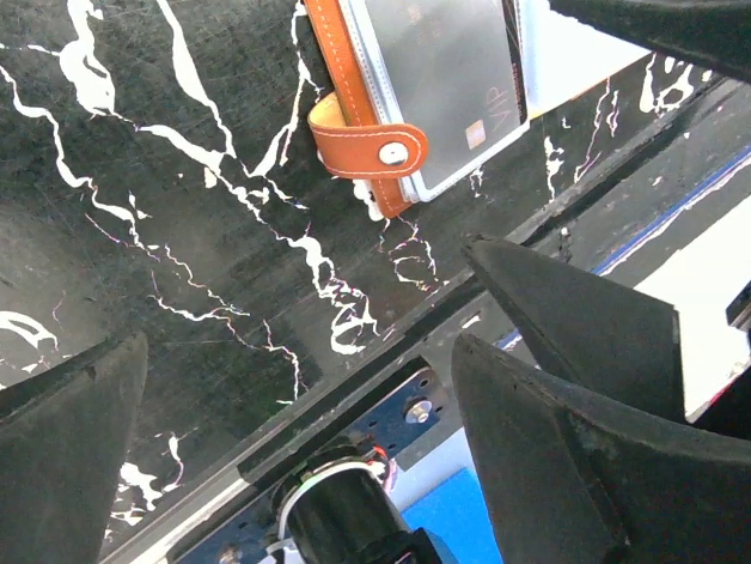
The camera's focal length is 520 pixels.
### how far is the card holder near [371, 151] in front of gripper along the direction its pointing
Roughly is fine.
0.06 meters.

### Am I to the right of the card holder, meaning I should slide left? (yes/no)
No.

